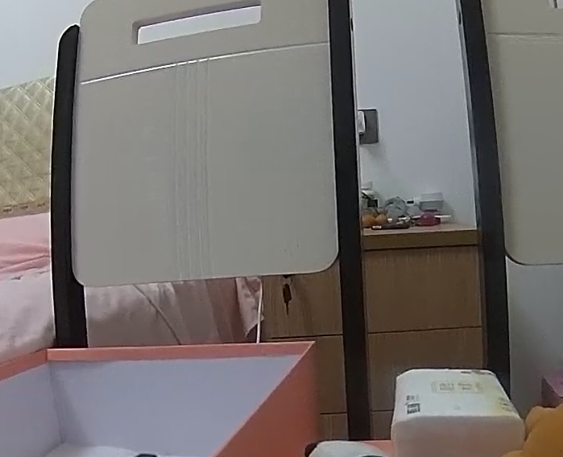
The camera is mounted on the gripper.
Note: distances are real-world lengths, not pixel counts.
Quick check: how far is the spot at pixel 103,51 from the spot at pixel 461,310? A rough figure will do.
714 millimeters
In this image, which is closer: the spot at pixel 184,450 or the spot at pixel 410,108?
the spot at pixel 184,450
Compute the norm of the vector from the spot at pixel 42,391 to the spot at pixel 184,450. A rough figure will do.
167 millimeters
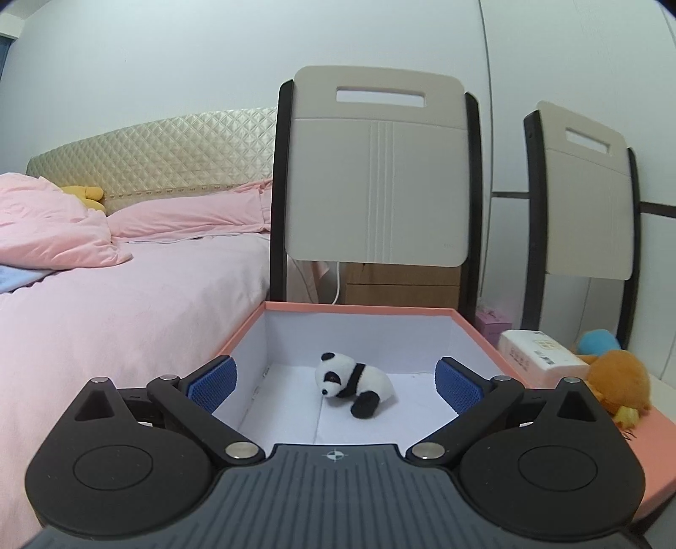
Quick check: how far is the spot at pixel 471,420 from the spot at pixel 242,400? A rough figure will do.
351 millimeters
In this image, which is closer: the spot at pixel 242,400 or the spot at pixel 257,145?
the spot at pixel 242,400
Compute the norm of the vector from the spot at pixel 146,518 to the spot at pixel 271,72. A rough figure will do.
1512 millimeters
